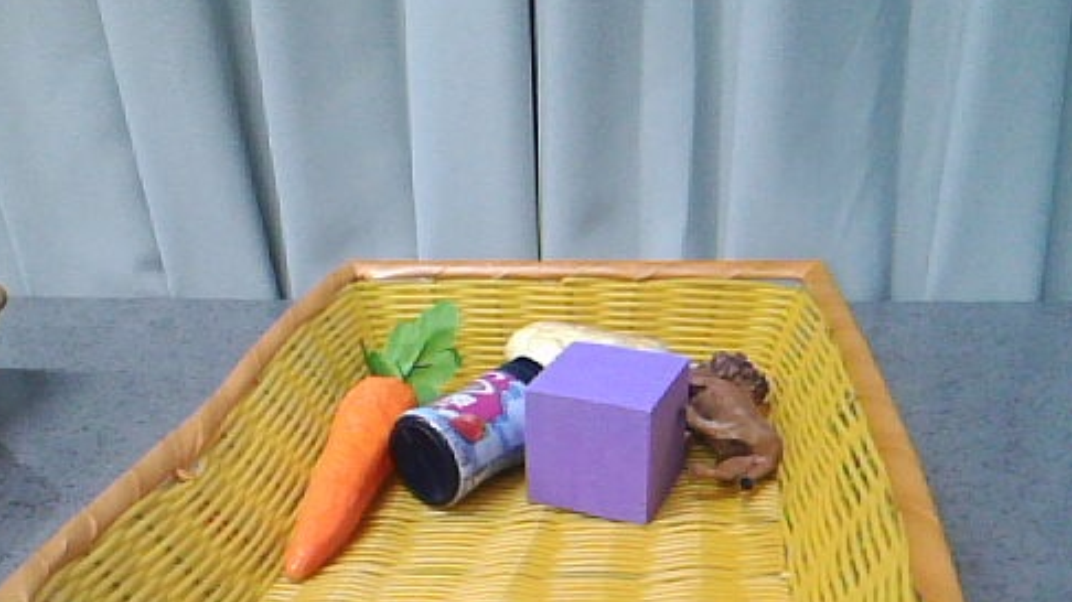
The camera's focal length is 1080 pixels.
A grasp on the purple box requires a jaw opening of about 76 millimeters.
Of the two, the toy carrot and the small can, the farther is the toy carrot.
